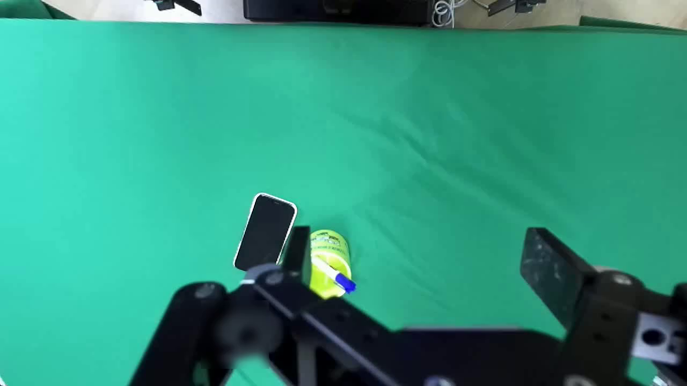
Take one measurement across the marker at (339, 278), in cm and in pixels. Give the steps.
Real size ≈ 8.1 cm
Edges: (315, 258), (354, 291)
Apparent size = sqrt((354 - 315)^2 + (291 - 258)^2) = 51 px
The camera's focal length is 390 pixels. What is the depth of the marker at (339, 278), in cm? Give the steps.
Distance from the camera = focal length * real size / apparent size = 390 * 8.1 / 51 = 61.9 cm
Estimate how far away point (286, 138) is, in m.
0.64
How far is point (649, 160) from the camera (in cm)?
66.4
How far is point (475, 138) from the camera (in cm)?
64.7
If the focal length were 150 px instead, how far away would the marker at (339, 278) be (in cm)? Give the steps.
Distance from the camera = focal length * real size / apparent size = 150 * 8.1 / 51 = 23.8 cm
